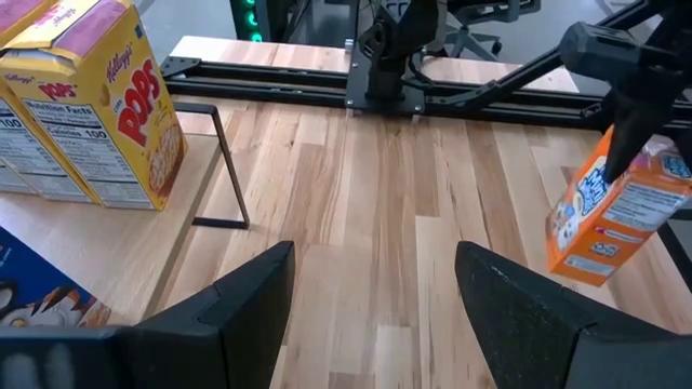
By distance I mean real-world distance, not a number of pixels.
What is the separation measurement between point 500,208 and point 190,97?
51.0 cm

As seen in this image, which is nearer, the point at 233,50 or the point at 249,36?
the point at 233,50

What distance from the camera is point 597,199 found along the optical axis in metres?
0.271

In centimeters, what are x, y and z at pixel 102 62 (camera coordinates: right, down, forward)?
(-13.4, -7.3, 18.8)

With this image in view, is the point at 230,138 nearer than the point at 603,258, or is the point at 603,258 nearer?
the point at 603,258

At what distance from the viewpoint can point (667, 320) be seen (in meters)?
0.377

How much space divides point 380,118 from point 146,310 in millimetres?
440

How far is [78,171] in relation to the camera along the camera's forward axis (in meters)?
0.226

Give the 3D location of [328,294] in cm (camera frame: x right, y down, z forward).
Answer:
(-2.2, 10.6, 38.1)

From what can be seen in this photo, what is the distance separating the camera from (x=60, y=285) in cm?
17.3

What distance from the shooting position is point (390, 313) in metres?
0.370

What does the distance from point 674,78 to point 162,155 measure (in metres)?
0.339

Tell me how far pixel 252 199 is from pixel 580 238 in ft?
1.180

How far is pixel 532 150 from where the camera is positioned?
537 millimetres

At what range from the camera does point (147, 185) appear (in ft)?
0.788

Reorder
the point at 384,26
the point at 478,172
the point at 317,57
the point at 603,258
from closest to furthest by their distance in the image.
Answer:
the point at 603,258 < the point at 384,26 < the point at 478,172 < the point at 317,57

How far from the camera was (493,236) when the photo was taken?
43.6 cm

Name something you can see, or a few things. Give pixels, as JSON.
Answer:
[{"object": "thin black shelf leg", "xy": [225, 162]}]
